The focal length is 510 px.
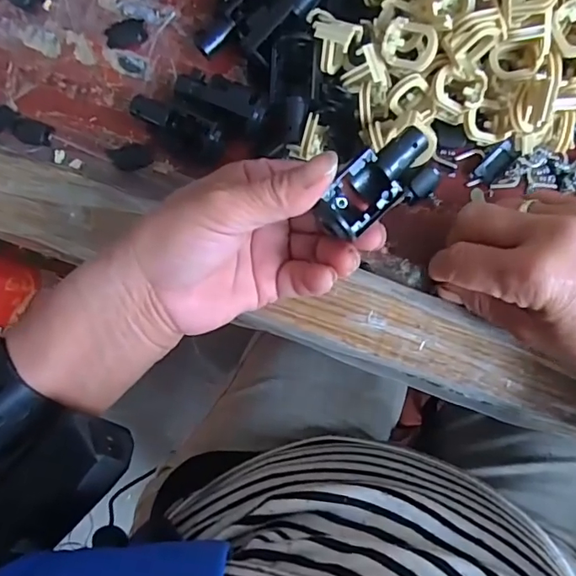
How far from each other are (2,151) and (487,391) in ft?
0.957

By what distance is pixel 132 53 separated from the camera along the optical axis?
0.968 ft

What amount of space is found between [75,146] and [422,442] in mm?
359

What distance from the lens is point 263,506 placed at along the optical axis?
25.9 cm

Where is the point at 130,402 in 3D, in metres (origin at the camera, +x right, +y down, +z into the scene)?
(-0.257, 0.187, 0.829)

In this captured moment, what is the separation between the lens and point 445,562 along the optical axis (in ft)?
0.758

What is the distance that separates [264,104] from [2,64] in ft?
0.544

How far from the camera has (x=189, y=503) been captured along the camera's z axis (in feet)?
0.989

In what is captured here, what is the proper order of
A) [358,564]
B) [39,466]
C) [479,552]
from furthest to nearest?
1. [479,552]
2. [358,564]
3. [39,466]

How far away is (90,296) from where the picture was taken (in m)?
0.214

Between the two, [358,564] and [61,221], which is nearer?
[358,564]

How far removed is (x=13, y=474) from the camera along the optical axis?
0.207 m

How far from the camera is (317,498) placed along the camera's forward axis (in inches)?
10.32

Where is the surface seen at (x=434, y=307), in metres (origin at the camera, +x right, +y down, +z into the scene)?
(0.077, 0.010, 0.265)

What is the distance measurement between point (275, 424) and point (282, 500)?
0.097 m

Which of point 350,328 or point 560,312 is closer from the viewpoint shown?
point 560,312

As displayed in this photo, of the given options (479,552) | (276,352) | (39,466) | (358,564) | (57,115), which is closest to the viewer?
(39,466)

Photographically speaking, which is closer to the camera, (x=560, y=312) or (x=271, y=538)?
(x=560, y=312)

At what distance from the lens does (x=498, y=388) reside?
259 mm

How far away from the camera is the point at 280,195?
197 millimetres

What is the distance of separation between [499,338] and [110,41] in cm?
27.5

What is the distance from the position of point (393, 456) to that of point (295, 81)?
0.763 ft

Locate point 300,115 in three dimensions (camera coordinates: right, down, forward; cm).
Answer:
(0.6, -9.0, 26.4)
